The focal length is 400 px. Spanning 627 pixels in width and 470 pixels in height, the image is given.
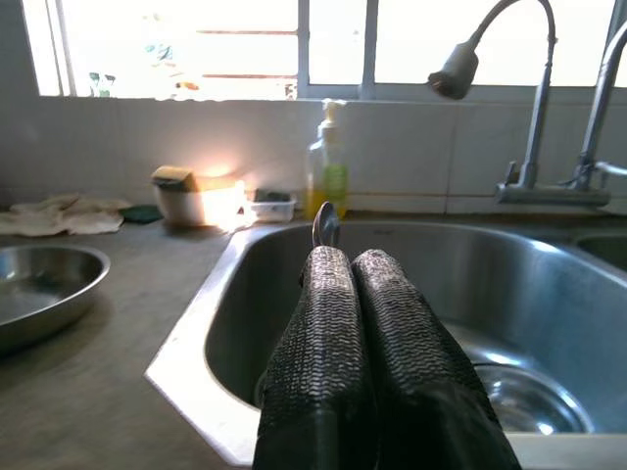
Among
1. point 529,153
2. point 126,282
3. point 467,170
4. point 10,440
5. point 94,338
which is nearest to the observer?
point 10,440

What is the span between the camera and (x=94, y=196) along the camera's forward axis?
69.9cm

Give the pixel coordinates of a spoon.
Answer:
[325, 224]

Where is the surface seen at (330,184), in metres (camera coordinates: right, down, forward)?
(0.024, -0.070, 0.614)

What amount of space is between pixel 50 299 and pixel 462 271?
54.7cm

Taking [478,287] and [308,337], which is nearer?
[308,337]

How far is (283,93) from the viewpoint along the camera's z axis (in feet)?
2.406

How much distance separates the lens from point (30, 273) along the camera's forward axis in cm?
38.1

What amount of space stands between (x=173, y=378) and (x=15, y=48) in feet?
2.286

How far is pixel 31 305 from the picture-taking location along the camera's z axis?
0.343 meters

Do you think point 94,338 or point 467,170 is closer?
point 94,338

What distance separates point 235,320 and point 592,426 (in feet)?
1.302

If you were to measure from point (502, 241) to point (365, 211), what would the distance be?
22.2 cm

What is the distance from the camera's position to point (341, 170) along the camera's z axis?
2.013ft

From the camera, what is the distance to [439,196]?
27.08 inches

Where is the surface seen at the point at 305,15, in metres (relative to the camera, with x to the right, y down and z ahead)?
(-0.018, -0.379, 0.696)

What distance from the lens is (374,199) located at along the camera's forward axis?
690 millimetres

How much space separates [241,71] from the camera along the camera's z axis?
0.727 meters
